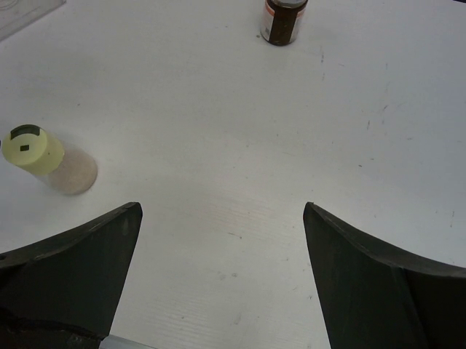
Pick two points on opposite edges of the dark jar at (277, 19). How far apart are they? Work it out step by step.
Physical span: about 5.9 cm
Edges: (262, 17), (300, 24)
Apparent span = sqrt((300 - 262)^2 + (24 - 17)^2) = 39 px
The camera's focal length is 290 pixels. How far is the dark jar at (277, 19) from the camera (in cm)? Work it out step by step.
Distance = focal length * physical span / apparent span = 290 * 5.9 / 39 = 43.9 cm
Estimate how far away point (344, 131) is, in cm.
42.5
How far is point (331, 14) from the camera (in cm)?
48.8
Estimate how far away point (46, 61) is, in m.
0.448
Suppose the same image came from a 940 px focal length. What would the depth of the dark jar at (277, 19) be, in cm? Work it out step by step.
Distance = focal length * physical span / apparent span = 940 * 5.9 / 39 = 142.2 cm
